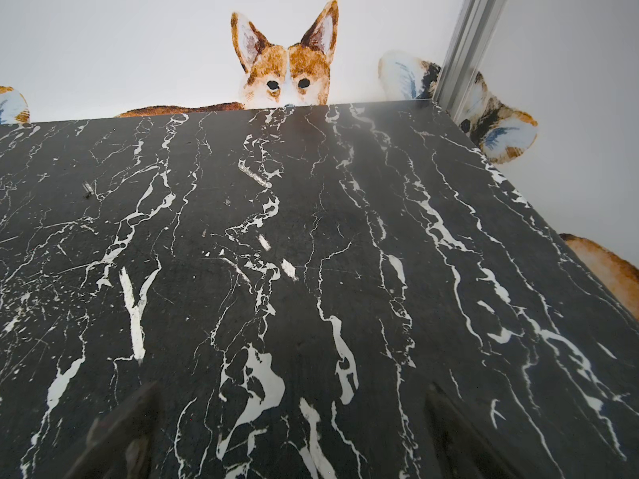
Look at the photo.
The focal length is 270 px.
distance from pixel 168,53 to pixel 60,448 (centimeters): 42
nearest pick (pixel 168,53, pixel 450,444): pixel 450,444
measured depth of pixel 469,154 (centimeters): 33
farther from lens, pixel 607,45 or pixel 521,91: pixel 521,91
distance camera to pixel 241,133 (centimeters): 34
